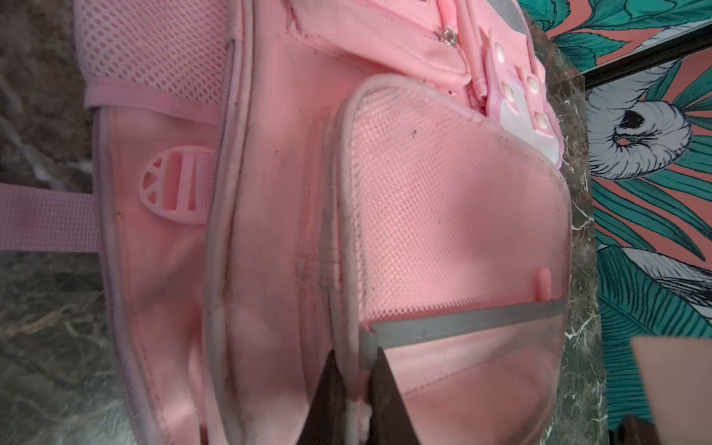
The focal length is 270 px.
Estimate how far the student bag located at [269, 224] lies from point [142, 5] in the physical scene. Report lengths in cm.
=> 11.1
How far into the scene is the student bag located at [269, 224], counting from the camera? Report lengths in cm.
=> 10.5
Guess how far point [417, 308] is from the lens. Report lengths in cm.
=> 11.5
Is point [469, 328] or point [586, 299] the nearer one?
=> point [469, 328]
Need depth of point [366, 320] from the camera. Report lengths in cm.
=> 9.0
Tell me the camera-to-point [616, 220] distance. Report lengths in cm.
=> 59.6
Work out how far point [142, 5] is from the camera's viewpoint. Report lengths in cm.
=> 11.6
